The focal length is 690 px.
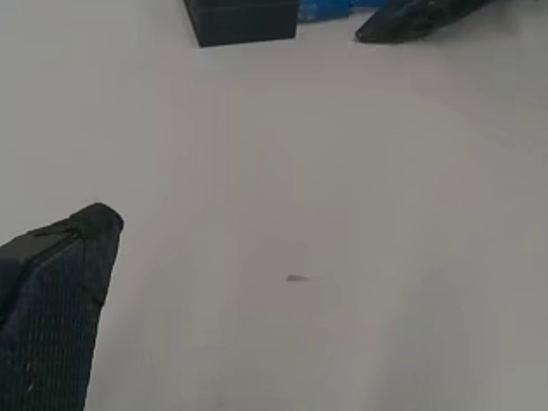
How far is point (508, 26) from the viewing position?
0.317m

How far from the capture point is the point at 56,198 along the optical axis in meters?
0.228

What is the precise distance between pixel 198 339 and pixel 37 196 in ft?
0.256

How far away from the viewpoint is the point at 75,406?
86 millimetres

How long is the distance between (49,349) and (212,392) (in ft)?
0.360

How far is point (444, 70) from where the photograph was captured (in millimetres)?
289

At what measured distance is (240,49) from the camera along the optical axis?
0.291 metres

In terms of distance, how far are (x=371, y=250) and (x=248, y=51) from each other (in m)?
0.115

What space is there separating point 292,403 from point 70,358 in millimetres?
109

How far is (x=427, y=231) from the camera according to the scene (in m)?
0.227

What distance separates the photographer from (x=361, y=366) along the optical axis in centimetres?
19.2

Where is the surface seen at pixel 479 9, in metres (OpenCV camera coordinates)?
(0.099, -0.095, 0.322)

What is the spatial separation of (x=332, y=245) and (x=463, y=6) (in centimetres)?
14.1

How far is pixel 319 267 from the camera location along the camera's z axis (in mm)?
214

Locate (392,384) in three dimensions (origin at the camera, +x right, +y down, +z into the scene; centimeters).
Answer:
(3.3, 4.9, 18.9)

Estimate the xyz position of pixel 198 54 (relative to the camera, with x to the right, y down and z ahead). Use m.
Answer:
(-0.032, -0.064, 0.287)

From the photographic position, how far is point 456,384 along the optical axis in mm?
190
